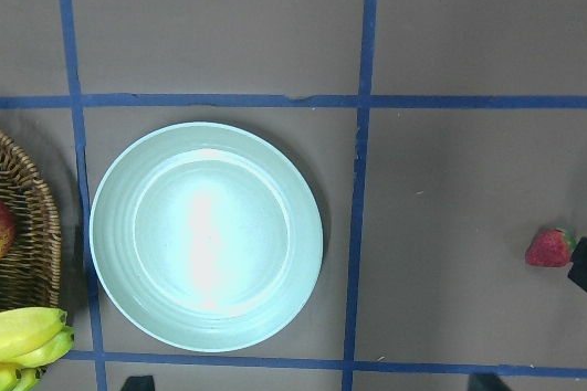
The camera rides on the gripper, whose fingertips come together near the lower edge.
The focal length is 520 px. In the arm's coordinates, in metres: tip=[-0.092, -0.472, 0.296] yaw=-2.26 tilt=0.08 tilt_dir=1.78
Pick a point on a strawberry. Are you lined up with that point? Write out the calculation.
Strawberry: at (553, 244)
Spot straight below the gripper: (310, 217)
Offset right in the image ≈ 0.195 m
Offset up in the image ≈ -0.023 m
Image right, in the arm's axes = (cos(yaw), sin(yaw)) = (cos(-2.26), sin(-2.26)) = (-0.636, -0.772)
Image up, in the arm's axes = (-sin(yaw), cos(yaw)) = (0.772, -0.636)
Move = offset right * image right + offset up * image up = 0.195 * (-0.636, -0.772) + (-0.023) * (0.772, -0.636) = (-0.142, -0.136) m
Target = tip + move = (-0.092, -0.472) + (-0.142, -0.136) = (-0.234, -0.608) m
Length of the move = sqrt((-0.142)^2 + (-0.136)^2) = 0.197 m
Lined up (within 0.02 m)? 0.197 >= 0.02, so no
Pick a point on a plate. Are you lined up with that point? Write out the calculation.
Plate: at (206, 232)
Spot straight below the gripper: (310, 217)
Offset right in the image ≈ -0.091 m
Offset up in the image ≈ -0.015 m
Image right, in the arm's axes = (cos(yaw), sin(yaw)) = (cos(-2.26), sin(-2.26)) = (-0.636, -0.772)
Image up, in the arm's axes = (-sin(yaw), cos(yaw)) = (0.772, -0.636)
Move = offset right * image right + offset up * image up = -0.091 * (-0.636, -0.772) + (-0.015) * (0.772, -0.636) = (0.046, 0.080) m
Target = tip + move = (-0.092, -0.472) + (0.046, 0.080) = (-0.046, -0.392) m
Length of the move = sqrt(0.046^2 + 0.080^2) = 0.092 m
Lined up (within 0.02 m)? 0.092 >= 0.02, so no
